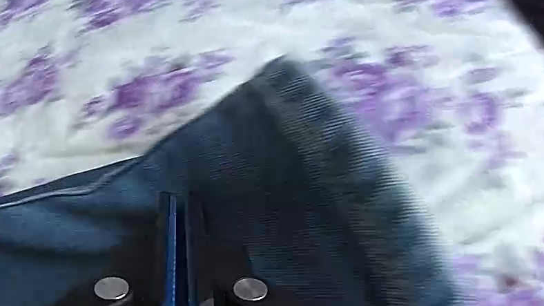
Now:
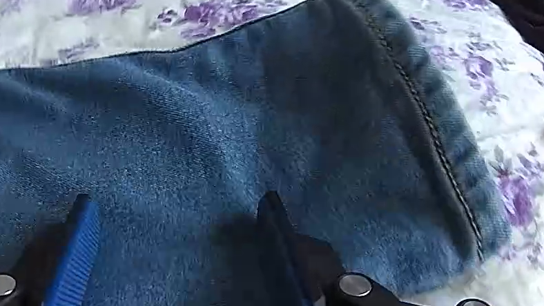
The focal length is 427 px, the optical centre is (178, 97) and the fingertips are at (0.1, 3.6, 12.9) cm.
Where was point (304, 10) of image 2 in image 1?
[220, 113]
